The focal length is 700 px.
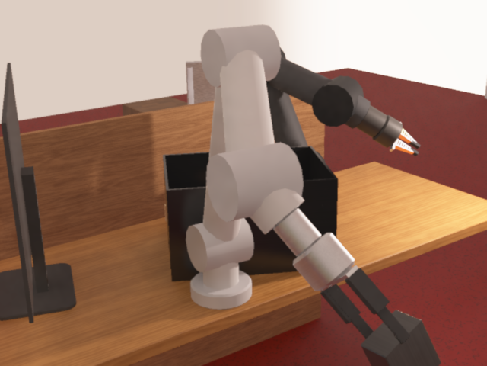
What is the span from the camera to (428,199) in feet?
6.634

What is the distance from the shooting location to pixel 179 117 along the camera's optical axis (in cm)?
219.6

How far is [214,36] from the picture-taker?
1199mm

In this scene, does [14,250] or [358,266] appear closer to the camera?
[358,266]

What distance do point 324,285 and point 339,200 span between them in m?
1.055

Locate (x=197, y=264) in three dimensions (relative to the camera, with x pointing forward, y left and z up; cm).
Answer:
(145.6, 9.6, -16.9)

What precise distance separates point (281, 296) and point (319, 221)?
19.4 centimetres

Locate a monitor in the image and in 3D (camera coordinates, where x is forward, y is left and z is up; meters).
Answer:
(59, 274), at (1.596, 0.420, -0.210)

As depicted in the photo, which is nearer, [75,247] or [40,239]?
[40,239]

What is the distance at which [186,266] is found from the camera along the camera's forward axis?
1.567 meters

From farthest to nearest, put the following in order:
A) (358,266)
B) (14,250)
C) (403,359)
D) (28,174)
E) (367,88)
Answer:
(367,88)
(14,250)
(358,266)
(28,174)
(403,359)

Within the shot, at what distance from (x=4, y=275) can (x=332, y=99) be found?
88.3 centimetres

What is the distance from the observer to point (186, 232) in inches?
58.09

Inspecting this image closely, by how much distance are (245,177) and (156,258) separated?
76.8cm

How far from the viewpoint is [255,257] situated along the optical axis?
1583 millimetres

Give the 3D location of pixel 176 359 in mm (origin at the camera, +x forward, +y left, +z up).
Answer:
(2454, 234, -620)

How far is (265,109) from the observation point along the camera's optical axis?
110.9 cm

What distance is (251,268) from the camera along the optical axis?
5.218 feet
